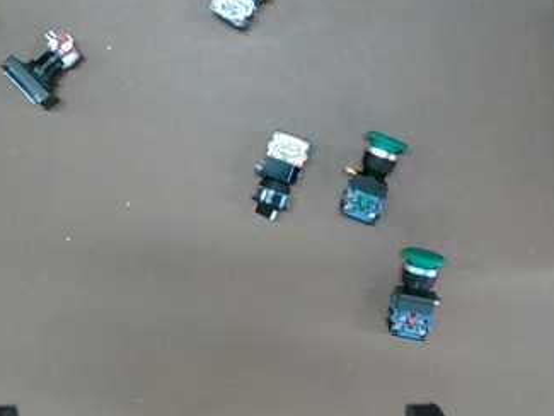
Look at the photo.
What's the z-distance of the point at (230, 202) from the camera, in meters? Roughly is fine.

approx. 0.61 meters

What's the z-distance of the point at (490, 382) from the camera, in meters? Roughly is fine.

approx. 0.62 meters

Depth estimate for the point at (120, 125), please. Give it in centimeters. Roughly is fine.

approx. 60 centimeters

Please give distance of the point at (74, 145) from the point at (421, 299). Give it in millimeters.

approx. 345 millimeters

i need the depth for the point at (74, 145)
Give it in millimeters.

approx. 606 millimeters

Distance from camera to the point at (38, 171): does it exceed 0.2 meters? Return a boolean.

true

